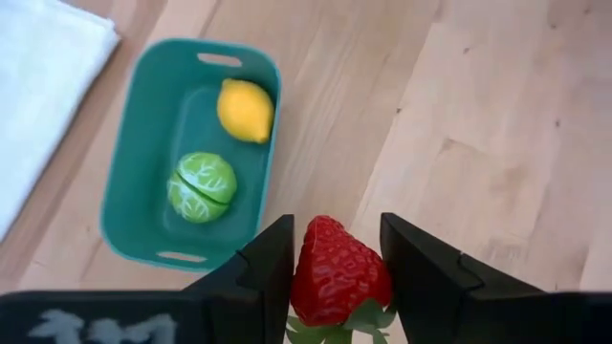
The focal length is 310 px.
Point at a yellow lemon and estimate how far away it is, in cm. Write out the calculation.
Location: (247, 109)
Edges: (240, 139), (249, 81)
Span in pixels = sqrt((249 - 240)^2 + (139 - 81)^2) = 59 px
Actual span: about 4.5 cm
Distance from the camera = focal length * actual span / span in pixels = 310 * 4.5 / 59 = 23.6 cm
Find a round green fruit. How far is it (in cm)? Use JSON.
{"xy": [202, 186], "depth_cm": 21.9}
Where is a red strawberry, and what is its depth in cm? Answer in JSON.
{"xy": [337, 270], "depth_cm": 8.5}
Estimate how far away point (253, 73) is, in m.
0.234
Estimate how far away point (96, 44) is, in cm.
26.8
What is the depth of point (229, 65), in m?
0.236
